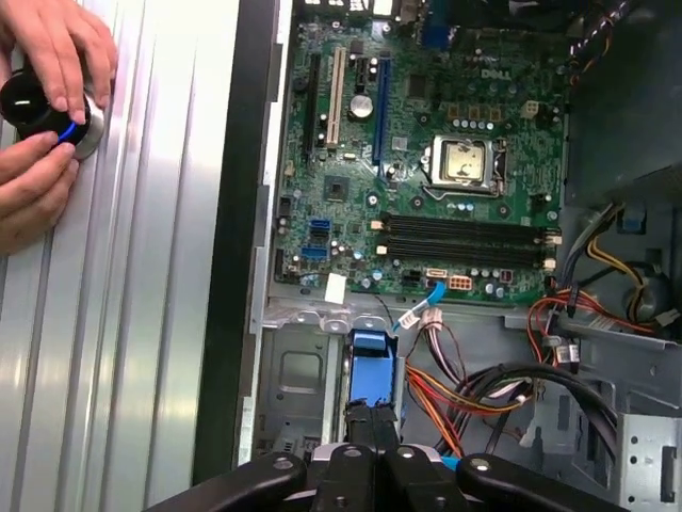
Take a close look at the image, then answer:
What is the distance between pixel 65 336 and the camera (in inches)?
15.03

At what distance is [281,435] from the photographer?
37.2 centimetres

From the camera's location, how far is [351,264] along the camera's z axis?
1.202ft

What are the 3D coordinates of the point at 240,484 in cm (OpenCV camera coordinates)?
(-2.3, 5.2, 9.8)

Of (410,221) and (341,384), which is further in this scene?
(410,221)

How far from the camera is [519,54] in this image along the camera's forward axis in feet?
1.226

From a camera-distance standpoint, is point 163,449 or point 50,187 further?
point 163,449

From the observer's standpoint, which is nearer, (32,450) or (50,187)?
(50,187)

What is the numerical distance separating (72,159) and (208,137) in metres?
0.119

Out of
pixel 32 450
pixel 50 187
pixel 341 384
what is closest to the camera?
pixel 341 384

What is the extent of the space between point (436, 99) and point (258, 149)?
0.712ft

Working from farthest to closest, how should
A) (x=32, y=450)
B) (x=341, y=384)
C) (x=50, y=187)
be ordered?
(x=32, y=450) → (x=50, y=187) → (x=341, y=384)

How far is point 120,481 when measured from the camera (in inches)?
14.85

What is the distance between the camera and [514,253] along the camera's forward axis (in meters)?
0.362

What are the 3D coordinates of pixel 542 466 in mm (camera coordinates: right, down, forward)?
(175, 177, 360)

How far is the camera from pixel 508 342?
0.375 meters

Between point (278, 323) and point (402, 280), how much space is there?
6.40 inches

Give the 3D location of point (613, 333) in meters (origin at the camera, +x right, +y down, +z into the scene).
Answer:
(0.179, 0.047, 0.274)

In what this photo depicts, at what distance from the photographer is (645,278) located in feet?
1.221

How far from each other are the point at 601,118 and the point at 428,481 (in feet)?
1.116

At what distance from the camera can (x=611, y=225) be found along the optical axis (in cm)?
35.0

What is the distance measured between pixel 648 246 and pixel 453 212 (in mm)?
180

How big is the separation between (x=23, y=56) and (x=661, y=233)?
59.4cm
